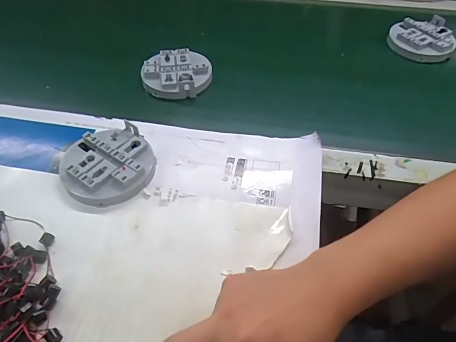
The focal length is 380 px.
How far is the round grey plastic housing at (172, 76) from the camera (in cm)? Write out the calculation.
Edge pixels: (140, 73), (212, 73)
Real size ≈ 10.7 cm
Size in the image = 212 - 140 = 72 px
Depth = focal length · real size / size in the image = 380 · 10.7 / 72 = 56.5 cm
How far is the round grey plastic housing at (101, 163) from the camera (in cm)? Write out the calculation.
Edge pixels: (64, 187), (149, 144)
Real size ≈ 10.9 cm
Size in the image = √((149 - 64)² + (187 - 144)²) = 95 px
Depth = focal length · real size / size in the image = 380 · 10.9 / 95 = 43.6 cm
